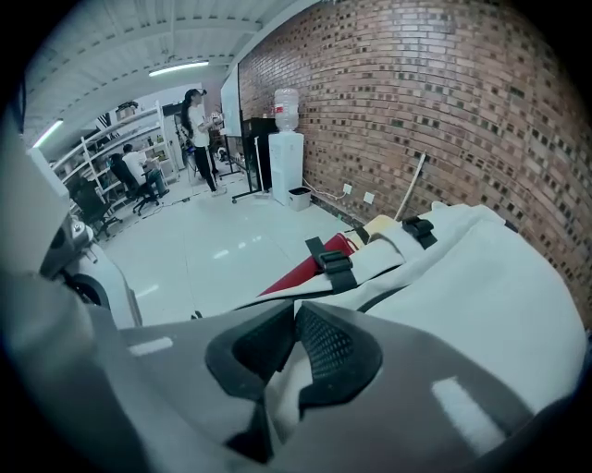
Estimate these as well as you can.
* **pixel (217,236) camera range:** 1.299 metres.
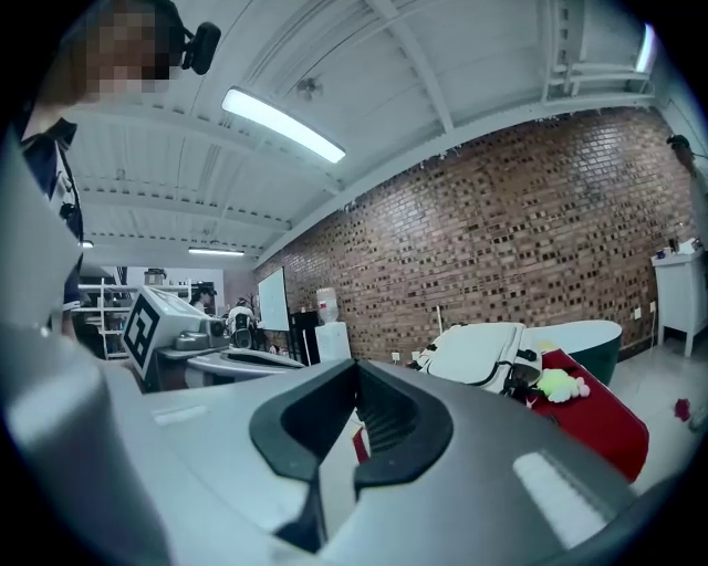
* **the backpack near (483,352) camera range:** 0.396 metres.
